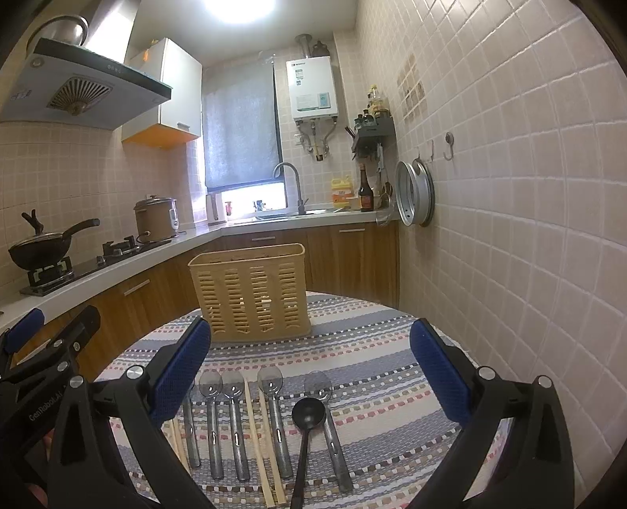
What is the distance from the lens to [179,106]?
4.017 feet

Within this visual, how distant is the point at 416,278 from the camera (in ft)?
3.50

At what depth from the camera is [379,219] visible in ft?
4.09

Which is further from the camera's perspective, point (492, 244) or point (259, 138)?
point (259, 138)

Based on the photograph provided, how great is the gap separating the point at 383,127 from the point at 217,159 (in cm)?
138.4

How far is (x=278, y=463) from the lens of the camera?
17.2 centimetres

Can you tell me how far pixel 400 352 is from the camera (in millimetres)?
329

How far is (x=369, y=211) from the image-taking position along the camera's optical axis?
1334 mm

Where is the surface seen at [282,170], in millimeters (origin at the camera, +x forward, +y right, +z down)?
(1821, -239, -659)

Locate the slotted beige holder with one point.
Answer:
(252, 293)

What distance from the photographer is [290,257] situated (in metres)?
0.36

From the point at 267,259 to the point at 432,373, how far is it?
0.979 feet

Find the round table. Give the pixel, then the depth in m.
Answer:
(392, 354), 0.329 m

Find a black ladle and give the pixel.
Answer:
[305, 428]

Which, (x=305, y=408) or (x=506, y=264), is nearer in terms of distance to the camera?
(x=305, y=408)

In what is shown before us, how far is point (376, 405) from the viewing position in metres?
0.24

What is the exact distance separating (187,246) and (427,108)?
1136 mm

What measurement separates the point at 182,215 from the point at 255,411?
1.83m

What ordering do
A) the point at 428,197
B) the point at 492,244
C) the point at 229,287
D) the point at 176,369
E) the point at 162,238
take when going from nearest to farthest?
the point at 176,369, the point at 229,287, the point at 492,244, the point at 428,197, the point at 162,238

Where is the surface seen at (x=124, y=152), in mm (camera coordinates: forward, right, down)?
(1132, -1229, -665)
